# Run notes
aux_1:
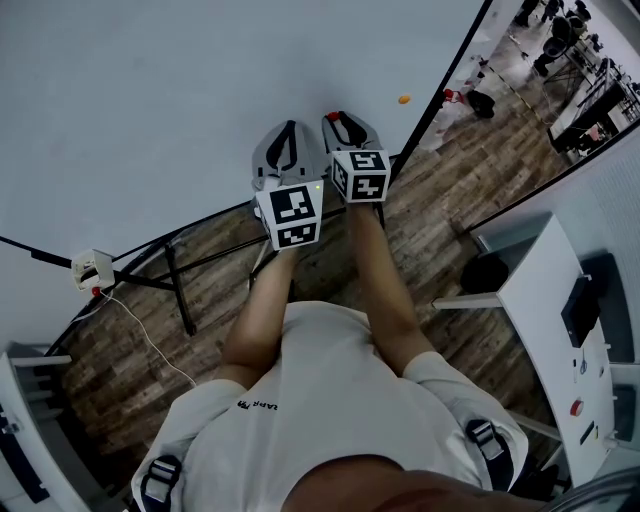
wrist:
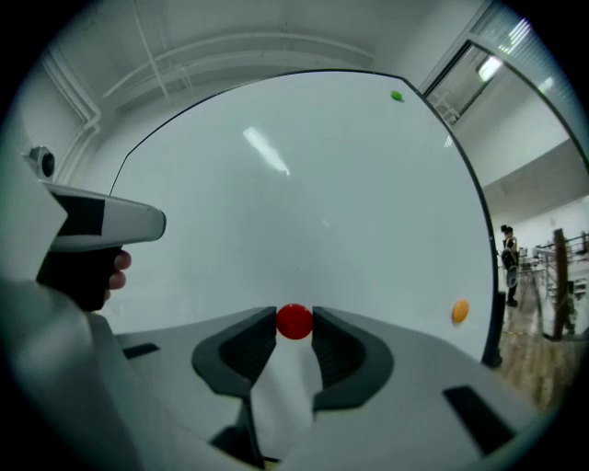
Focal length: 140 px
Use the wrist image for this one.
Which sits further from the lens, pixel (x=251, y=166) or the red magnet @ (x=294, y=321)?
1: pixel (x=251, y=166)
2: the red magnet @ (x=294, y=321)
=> 1
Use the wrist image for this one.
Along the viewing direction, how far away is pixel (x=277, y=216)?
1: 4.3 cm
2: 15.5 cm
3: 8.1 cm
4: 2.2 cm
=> 2
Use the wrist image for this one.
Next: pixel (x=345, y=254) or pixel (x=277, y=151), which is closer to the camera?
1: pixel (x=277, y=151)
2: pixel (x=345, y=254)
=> 2
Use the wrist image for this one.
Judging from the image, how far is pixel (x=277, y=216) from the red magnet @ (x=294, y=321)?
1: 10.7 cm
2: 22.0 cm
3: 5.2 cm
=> 1
